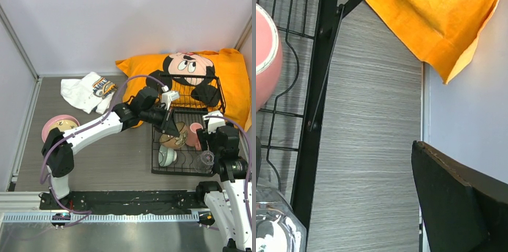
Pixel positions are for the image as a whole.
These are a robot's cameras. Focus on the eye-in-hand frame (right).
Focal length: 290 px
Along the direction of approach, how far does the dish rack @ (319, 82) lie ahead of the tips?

12.1 centimeters

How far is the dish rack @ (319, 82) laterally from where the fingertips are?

Left: 1.9 centimeters

